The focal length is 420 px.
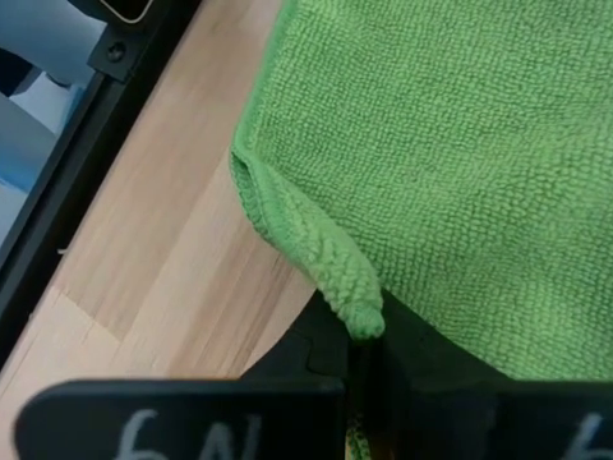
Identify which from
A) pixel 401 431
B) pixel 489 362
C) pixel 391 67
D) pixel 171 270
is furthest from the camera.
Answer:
pixel 171 270

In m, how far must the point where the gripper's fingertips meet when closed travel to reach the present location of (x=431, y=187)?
0.039

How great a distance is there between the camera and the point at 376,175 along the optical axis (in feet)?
0.400

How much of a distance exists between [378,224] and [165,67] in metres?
0.117

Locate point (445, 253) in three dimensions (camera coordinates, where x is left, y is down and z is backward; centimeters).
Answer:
(-3.7, 0.6, -11.0)

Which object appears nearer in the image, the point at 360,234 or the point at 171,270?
the point at 360,234

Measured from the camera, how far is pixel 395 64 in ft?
0.419

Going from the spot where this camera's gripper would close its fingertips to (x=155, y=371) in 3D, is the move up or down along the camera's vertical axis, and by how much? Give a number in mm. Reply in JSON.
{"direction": "down", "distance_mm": 32}

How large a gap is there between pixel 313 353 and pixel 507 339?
0.061 m

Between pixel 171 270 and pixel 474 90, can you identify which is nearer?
pixel 474 90

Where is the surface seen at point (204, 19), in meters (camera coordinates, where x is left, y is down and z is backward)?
(0.041, -0.086, -0.170)

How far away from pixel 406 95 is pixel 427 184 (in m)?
0.029

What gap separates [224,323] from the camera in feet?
0.469

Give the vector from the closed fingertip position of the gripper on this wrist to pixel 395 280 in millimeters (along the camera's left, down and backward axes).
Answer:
(-12, -5, -3)

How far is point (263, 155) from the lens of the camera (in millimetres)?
130

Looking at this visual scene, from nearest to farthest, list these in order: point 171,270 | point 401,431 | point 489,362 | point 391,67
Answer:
point 401,431
point 489,362
point 391,67
point 171,270

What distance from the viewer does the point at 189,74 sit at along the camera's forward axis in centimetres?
16.7

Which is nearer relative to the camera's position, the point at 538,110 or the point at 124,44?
the point at 538,110

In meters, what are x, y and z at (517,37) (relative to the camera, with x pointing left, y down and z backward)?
(-0.061, -0.055, -0.118)

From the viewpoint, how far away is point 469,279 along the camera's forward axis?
0.108 meters

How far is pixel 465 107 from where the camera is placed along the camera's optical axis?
119 mm

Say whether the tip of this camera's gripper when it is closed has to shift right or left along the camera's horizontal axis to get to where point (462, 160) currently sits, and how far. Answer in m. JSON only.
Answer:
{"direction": "right", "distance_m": 0.032}

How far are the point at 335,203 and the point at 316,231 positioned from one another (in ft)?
0.066

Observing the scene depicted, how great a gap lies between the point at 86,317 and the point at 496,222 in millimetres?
151

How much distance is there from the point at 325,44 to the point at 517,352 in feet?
0.348

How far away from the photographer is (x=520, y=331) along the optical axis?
4.02 inches

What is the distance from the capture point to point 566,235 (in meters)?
0.103
